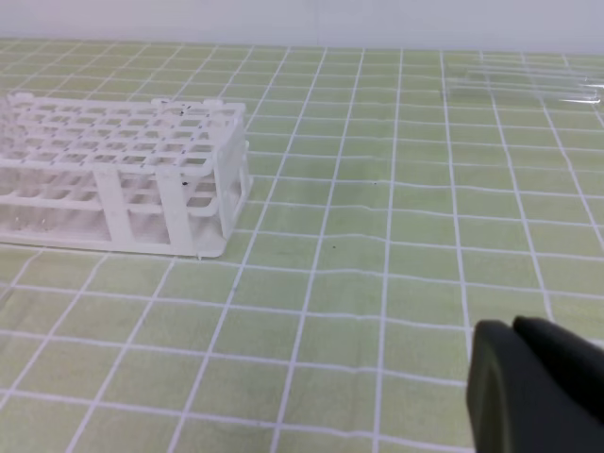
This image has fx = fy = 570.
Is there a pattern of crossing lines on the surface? Yes, there is
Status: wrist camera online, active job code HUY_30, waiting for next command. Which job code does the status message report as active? The active job code is HUY_30.
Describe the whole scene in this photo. A white rack with rows of openings stands on the left of a greenish surface marked with a grid of pale lines. A clear or whitish object lies near the upper right corner, and a dark gripper part shows at the lower right. Most of the surface in between is empty.
I'd like to know the distance between the spot located at (113, 203) and point (593, 290). (in mm) 310
How far is the spot located at (113, 203) from where the picture was taken? (in mm) 383
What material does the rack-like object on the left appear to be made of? Plastic, by the look of it
Point (563, 219) — depth? (in mm) 421
